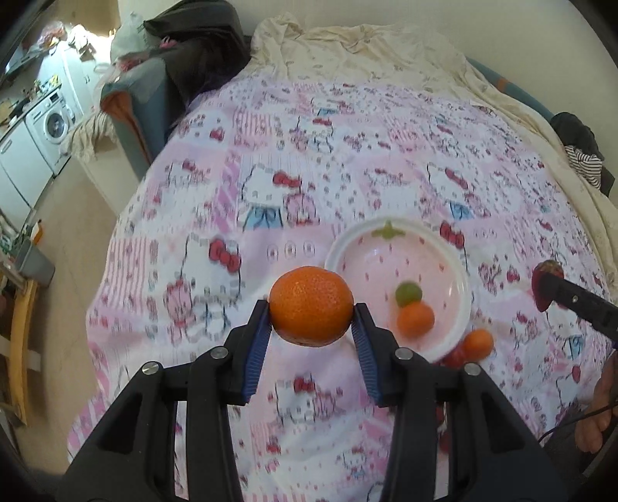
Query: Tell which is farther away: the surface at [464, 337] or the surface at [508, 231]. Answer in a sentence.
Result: The surface at [508, 231], it's more distant.
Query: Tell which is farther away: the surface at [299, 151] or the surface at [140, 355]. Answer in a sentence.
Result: The surface at [299, 151], it's more distant.
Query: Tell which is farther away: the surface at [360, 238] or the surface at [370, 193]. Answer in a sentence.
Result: The surface at [370, 193], it's more distant.
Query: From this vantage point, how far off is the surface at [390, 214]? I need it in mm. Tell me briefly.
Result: About 334 millimetres.
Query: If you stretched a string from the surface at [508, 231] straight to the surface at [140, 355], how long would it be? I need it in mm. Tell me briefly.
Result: Roughly 580 millimetres in a straight line.
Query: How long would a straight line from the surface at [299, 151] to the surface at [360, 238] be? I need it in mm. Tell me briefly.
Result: About 202 millimetres, straight-line.
